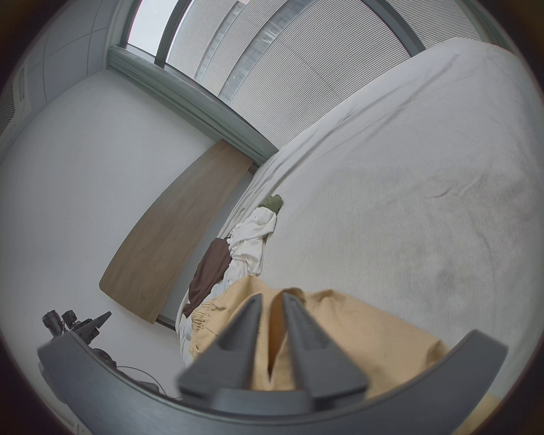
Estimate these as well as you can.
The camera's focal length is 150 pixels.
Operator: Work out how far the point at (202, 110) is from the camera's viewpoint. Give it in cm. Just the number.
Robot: 102.1
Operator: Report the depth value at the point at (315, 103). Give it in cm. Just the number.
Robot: 89.7
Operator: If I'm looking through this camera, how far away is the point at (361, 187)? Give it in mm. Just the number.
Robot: 234
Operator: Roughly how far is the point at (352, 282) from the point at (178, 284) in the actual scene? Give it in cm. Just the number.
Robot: 96.2
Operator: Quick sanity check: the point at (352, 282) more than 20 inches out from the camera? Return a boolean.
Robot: false
